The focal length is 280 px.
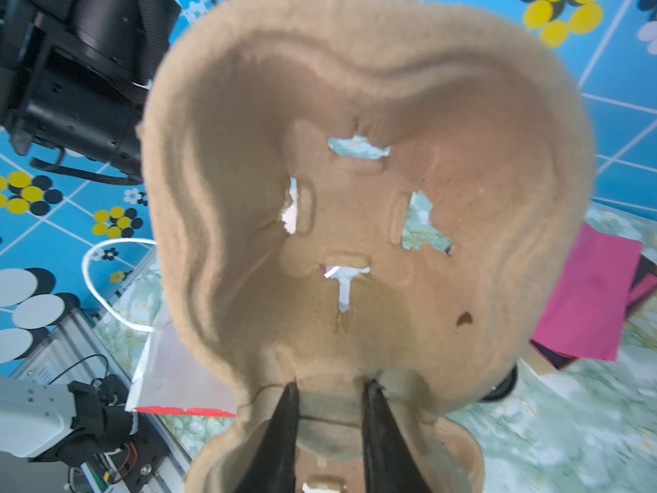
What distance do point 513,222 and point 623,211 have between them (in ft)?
2.07

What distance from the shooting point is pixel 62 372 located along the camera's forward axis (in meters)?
0.57

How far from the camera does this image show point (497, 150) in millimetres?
65

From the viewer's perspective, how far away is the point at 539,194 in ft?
0.20

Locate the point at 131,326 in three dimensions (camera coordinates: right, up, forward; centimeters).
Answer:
(-41.3, -15.6, 57.7)

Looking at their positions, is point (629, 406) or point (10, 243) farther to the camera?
point (10, 243)

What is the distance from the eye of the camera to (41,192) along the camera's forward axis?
1.660 ft

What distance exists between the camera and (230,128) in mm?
64

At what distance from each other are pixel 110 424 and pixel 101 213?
1.305 ft

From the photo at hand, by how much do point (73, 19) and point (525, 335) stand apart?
0.880 feet

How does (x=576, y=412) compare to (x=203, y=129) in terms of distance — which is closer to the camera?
(x=203, y=129)

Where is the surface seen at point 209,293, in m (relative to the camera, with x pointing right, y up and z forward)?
(-0.031, -0.012, 0.073)

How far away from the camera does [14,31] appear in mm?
148

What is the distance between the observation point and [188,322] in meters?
0.07

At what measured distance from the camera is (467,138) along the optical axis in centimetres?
6.8

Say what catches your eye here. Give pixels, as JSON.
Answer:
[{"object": "brown pulp cup carrier", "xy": [358, 192]}]

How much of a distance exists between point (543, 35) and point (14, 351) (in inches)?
43.67

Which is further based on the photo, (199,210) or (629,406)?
(629,406)
